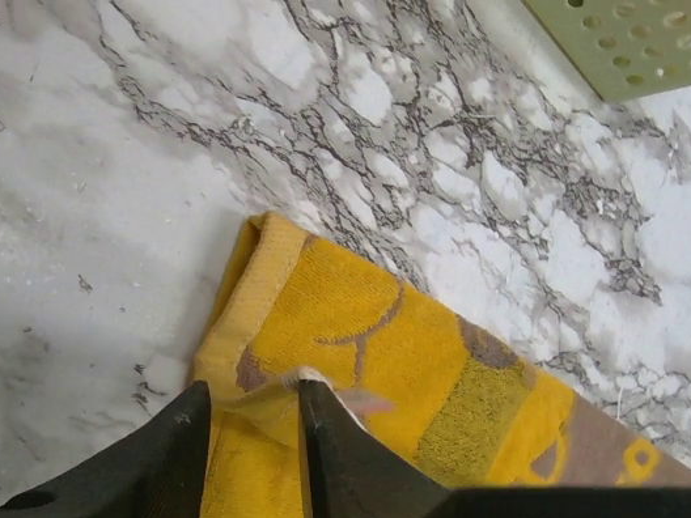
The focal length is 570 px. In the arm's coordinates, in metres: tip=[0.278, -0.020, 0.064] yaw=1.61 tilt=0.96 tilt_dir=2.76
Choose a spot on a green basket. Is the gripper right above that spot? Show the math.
Green basket: pixel (648, 46)
Where the gripper would land: (177, 371)
Error right in the picture ≈ 0.222 m
Error up in the picture ≈ 0.146 m
Picture right, in the arm's axes = (cos(yaw), sin(yaw)) = (cos(1.61), sin(1.61)) = (-0.039, 0.999)
Picture up, in the arm's axes = (-sin(yaw), cos(yaw)) = (-0.999, -0.039)
Move = error right × picture right + error up × picture up = 0.222 × (-0.039, 0.999) + 0.146 × (-0.999, -0.039) = (-0.155, 0.216) m
Goal = tip + move = (0.278, -0.020) + (-0.155, 0.216) = (0.123, 0.196) m
Length of the move = √((-0.155)² + 0.216²) = 0.266 m
Lined up (within 0.02 m)? 0.266 ≥ 0.02, so no
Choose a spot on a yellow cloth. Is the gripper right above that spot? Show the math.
Yellow cloth: pixel (486, 421)
Where the gripper would land: (177, 371)
Error right in the picture ≈ 0.144 m
Error up in the picture ≈ -0.032 m
Picture right, in the arm's axes = (cos(yaw), sin(yaw)) = (cos(1.61), sin(1.61)) = (-0.039, 0.999)
Picture up, in the arm's axes = (-sin(yaw), cos(yaw)) = (-0.999, -0.039)
Move = error right × picture right + error up × picture up = 0.144 × (-0.039, 0.999) + (-0.032) × (-0.999, -0.039) = (0.026, 0.145) m
Goal = tip + move = (0.278, -0.020) + (0.026, 0.145) = (0.304, 0.125) m
Length of the move = √(0.026² + 0.145²) = 0.147 m
Lined up (within 0.02 m)? 0.147 ≥ 0.02, so no
